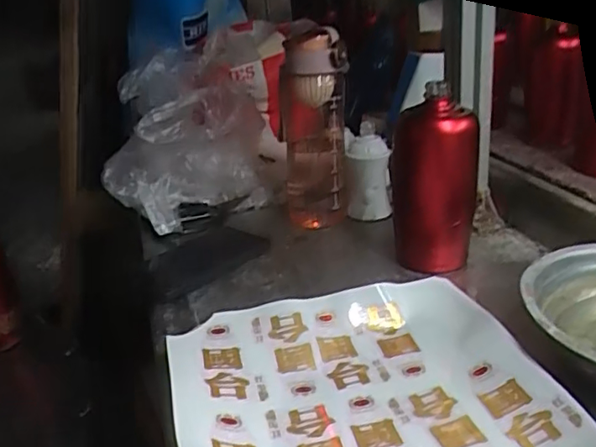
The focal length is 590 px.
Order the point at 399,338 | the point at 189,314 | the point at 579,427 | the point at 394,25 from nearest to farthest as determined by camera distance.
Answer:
the point at 579,427 < the point at 399,338 < the point at 189,314 < the point at 394,25

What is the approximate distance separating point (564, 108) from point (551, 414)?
0.604m

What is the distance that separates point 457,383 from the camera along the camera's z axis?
1.471ft

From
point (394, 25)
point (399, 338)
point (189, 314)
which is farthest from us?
point (394, 25)

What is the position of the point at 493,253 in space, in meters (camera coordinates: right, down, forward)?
(0.218, 0.033, 0.656)

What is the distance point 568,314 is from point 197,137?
51.8 cm

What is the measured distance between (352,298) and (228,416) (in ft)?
0.551

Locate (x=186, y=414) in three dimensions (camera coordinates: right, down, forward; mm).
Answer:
(-74, 127, 391)

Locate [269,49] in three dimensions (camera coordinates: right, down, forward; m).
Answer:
(-0.056, -0.347, 1.175)

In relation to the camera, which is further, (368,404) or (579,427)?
(368,404)

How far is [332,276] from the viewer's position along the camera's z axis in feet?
2.072

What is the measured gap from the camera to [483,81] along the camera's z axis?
2.186ft

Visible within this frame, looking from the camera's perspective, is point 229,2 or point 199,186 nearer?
point 199,186

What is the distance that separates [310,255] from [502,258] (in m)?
0.211

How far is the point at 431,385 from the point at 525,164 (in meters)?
0.479

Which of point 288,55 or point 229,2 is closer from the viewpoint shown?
point 288,55

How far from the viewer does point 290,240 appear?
2.240 ft

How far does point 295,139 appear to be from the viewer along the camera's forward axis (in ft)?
2.530

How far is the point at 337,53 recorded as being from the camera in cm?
67.3

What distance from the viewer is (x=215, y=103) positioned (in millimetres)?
775

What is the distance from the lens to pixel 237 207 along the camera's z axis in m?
0.802

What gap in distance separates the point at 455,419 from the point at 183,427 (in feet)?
0.620

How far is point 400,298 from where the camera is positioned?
1.770 ft
